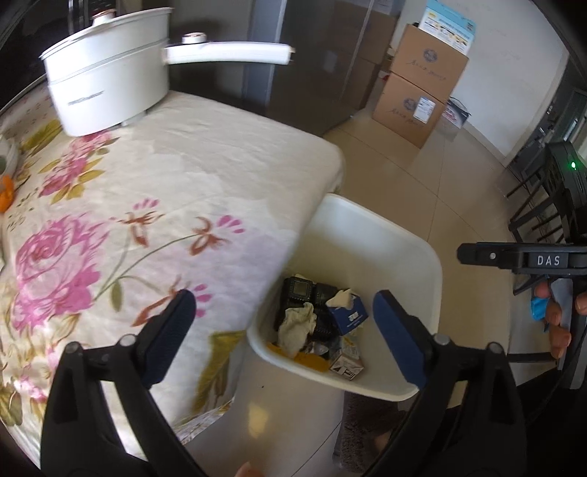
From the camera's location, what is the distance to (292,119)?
521mm

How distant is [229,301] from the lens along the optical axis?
0.154 m

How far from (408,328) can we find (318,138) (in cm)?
27.3

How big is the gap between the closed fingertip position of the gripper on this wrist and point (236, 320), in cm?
4.7

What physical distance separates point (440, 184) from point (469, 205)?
0.678 ft

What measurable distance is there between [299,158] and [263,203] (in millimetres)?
84

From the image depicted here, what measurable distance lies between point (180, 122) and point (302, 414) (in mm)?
564

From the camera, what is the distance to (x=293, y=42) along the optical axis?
315 millimetres

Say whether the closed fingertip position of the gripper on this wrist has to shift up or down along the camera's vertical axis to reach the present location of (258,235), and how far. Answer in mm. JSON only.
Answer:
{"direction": "up", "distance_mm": 31}

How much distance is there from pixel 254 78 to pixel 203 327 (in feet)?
1.451

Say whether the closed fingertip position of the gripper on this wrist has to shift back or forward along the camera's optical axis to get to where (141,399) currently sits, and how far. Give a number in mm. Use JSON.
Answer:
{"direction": "back", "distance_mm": 91}

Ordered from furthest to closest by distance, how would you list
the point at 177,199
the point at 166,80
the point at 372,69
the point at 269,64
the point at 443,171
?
the point at 443,171
the point at 372,69
the point at 269,64
the point at 166,80
the point at 177,199

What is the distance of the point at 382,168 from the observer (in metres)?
0.796

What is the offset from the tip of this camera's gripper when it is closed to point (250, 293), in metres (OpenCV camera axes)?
(-0.024, 0.011, 0.030)

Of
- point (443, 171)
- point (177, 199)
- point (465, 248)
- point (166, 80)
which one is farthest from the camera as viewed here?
point (443, 171)

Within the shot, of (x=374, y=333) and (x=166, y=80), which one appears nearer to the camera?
(x=166, y=80)

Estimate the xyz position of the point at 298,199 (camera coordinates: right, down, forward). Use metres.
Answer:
(0.014, -0.031, 0.219)

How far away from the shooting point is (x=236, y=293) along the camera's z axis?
0.519ft

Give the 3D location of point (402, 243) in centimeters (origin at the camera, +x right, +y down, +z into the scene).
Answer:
(17.3, 1.8, 29.7)

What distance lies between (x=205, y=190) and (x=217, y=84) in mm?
390

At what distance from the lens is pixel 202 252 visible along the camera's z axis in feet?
0.566

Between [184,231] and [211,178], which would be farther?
[211,178]

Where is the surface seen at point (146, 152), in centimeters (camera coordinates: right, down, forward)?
(-16.9, -9.7, 22.9)

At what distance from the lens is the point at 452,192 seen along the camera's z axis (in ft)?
2.764

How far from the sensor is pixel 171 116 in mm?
280

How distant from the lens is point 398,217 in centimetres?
67.4

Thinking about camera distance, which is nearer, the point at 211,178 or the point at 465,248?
the point at 465,248
